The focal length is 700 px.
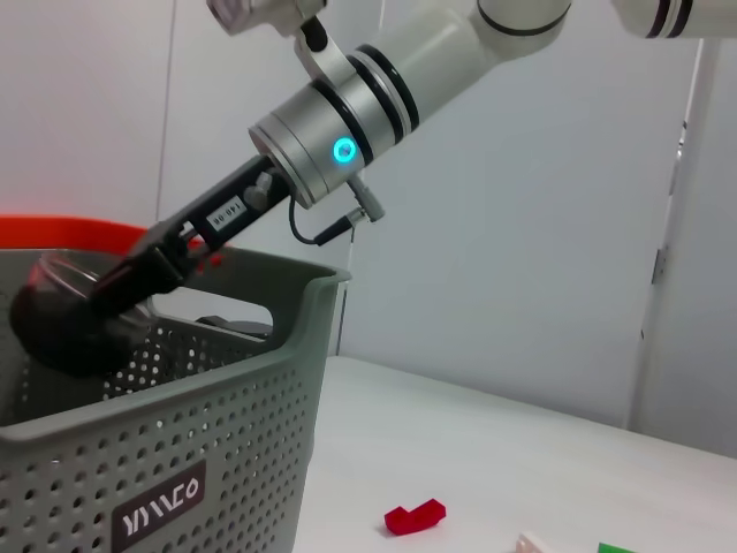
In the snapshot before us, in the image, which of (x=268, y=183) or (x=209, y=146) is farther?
(x=209, y=146)

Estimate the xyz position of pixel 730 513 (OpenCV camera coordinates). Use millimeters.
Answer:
(336, 211, 642)

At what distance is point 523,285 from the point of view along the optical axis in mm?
911

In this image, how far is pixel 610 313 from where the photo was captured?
0.877 metres

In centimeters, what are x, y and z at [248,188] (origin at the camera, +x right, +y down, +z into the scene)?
(-6.6, -5.4, 41.0)

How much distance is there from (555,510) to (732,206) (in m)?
0.444

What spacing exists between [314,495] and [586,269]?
1.597ft

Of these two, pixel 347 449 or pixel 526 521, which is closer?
pixel 526 521

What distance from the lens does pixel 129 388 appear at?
1.786 ft

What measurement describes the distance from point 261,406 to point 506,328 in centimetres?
60.1

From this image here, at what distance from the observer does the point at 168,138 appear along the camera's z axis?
631 millimetres

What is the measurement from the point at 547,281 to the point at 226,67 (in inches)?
18.73

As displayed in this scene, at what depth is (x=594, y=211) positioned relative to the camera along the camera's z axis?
87.3 centimetres

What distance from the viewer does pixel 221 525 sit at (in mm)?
355

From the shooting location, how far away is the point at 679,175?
0.837 m

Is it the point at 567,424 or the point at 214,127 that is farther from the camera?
the point at 567,424

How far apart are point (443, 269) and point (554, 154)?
0.666ft

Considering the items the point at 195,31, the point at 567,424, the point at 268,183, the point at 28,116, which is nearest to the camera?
the point at 268,183

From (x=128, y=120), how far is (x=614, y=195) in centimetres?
57.5

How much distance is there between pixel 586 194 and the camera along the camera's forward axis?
34.45 inches

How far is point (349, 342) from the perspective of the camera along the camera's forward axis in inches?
39.66

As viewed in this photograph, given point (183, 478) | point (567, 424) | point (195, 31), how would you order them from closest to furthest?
1. point (183, 478)
2. point (195, 31)
3. point (567, 424)

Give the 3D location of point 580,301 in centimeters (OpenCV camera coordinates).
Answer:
(27.7, 2.5, 88.8)
